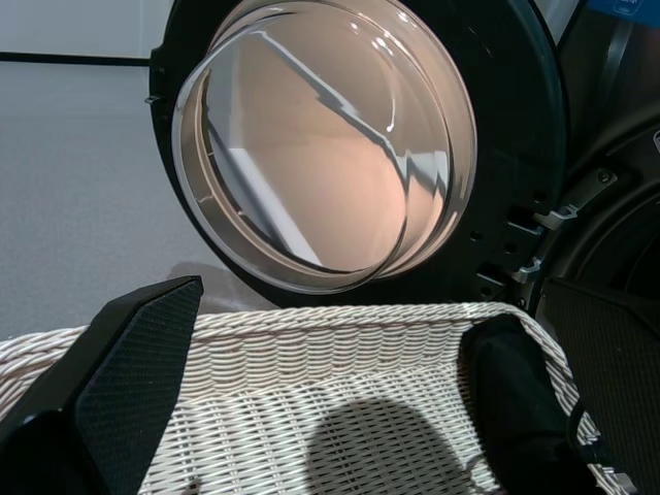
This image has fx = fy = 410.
Between the spot at pixel (461,40) and the spot at pixel (421,226), the object deeper in the scene is the spot at pixel (421,226).
Between the spot at pixel (579,136) and the spot at pixel (436,277), the one that comes first in depth is the spot at pixel (579,136).
Looking at the spot at pixel (381,332) and the spot at pixel (237,347), the camera sits closer to the spot at pixel (237,347).
